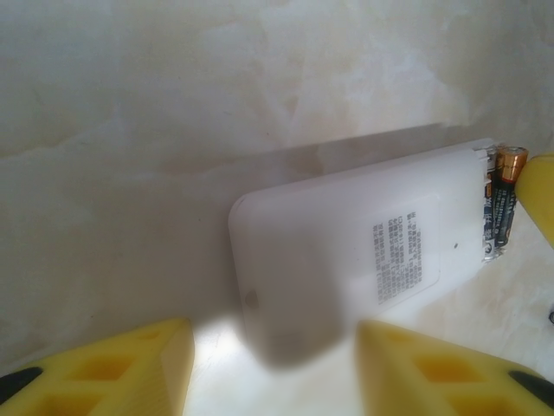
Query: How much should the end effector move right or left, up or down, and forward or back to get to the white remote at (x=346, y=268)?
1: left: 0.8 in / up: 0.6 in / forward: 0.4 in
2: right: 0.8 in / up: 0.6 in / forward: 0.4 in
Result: 2
